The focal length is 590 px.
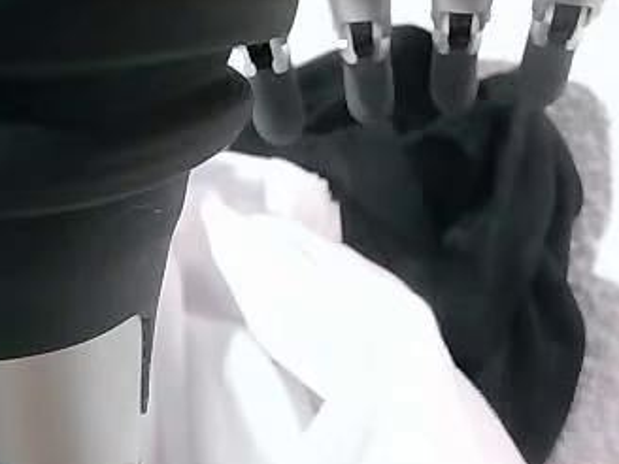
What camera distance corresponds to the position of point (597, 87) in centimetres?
24.6

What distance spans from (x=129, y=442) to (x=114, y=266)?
31mm

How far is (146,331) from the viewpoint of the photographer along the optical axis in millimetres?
84

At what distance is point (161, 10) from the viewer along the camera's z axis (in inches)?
2.22

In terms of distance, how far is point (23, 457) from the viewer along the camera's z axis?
0.08m

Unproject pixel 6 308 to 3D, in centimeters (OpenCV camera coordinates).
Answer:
(-3.2, 0.8, 7.0)

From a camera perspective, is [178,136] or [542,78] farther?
[542,78]

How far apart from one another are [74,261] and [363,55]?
11.1 cm

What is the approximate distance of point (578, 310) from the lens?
206mm

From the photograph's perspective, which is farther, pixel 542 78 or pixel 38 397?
pixel 542 78

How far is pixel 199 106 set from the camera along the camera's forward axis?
6.7cm

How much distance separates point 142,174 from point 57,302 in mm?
18

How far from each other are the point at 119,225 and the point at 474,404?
121 mm

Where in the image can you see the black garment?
[499, 249]

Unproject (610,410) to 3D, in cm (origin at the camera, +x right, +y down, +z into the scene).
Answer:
(10.4, 6.2, 19.6)

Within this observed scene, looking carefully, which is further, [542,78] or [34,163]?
[542,78]

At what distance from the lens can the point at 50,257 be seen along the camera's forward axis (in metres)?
0.07

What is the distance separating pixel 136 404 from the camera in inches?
3.45
